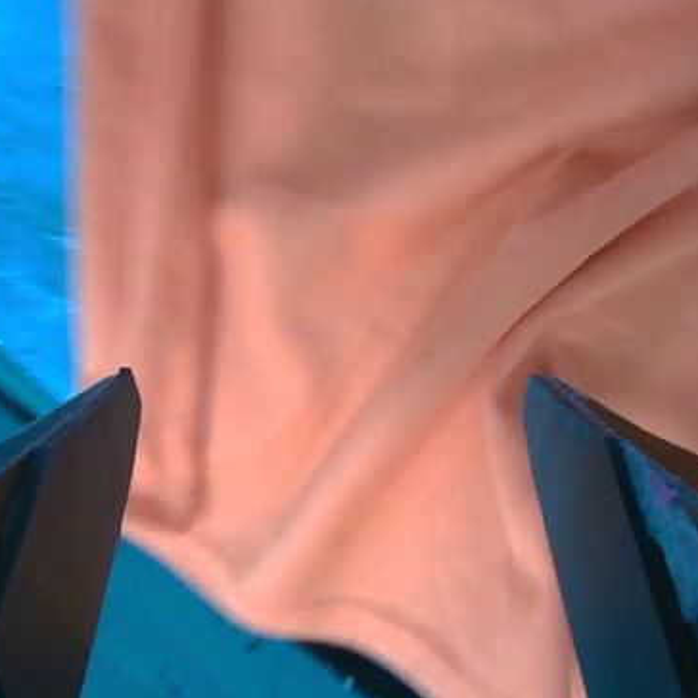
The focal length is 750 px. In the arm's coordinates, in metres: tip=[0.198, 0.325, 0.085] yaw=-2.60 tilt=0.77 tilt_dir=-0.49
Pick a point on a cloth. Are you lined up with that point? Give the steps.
Cloth: at (461, 112)
Going straight down, the gripper lands at: (448, 308)
Offset right in the image ≈ 0.002 m
Offset up in the image ≈ 0.055 m
Image right, in the arm's axes = (cos(yaw), sin(yaw)) = (cos(-2.60), sin(-2.60)) = (-0.857, -0.516)
Image up, in the arm's axes = (-sin(yaw), cos(yaw)) = (0.516, -0.857)
Move = offset right × image right + offset up × image up = 0.002 × (-0.857, -0.516) + 0.055 × (0.516, -0.857) = (0.027, -0.048) m
Target = tip + move = (0.198, 0.325) + (0.027, -0.048) = (0.225, 0.277) m
Length of the move = √(0.027² + (-0.048)²) = 0.055 m
Lined up (within 0.02 m)? 0.055 ≥ 0.02, so no
